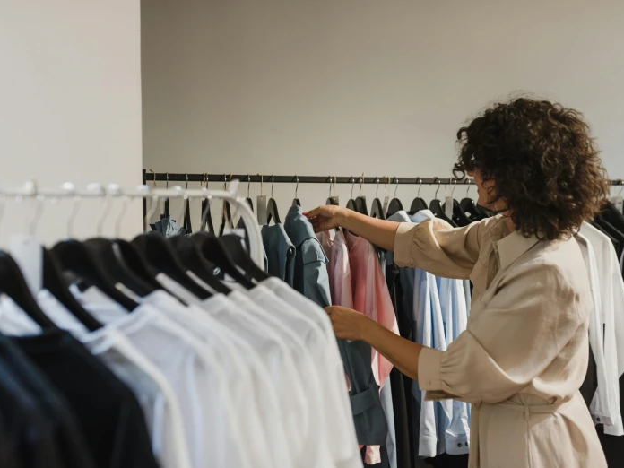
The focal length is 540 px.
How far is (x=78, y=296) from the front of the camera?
31.9 inches

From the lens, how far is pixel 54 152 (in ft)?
4.14

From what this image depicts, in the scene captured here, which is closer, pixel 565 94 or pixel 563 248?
pixel 563 248

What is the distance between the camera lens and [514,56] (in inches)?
110

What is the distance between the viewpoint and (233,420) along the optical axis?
0.60 meters

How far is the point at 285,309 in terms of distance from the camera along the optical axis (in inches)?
31.2

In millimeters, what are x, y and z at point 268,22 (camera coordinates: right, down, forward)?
(-200, -969, 2488)

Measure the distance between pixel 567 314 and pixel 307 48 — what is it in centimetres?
180

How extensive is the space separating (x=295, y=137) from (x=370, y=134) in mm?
381

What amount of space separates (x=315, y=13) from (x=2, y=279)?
2.22 m

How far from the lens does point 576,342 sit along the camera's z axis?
127 centimetres

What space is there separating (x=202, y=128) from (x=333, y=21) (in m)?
0.81

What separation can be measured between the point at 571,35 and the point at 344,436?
2790 mm

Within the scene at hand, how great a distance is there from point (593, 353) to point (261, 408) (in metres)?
1.48

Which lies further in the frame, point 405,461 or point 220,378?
point 405,461

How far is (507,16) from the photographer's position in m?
2.77

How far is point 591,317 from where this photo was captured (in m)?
1.77

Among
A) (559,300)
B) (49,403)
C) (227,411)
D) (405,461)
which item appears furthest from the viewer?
(405,461)

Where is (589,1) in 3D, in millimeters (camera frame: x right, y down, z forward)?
(1441, -1209, 2838)

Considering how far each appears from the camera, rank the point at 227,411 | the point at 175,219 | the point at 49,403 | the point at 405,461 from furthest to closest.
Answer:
the point at 175,219, the point at 405,461, the point at 227,411, the point at 49,403

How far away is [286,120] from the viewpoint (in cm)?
253

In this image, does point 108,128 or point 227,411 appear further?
point 108,128

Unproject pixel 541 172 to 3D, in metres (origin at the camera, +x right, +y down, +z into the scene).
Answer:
(0.52, -0.14, 1.22)
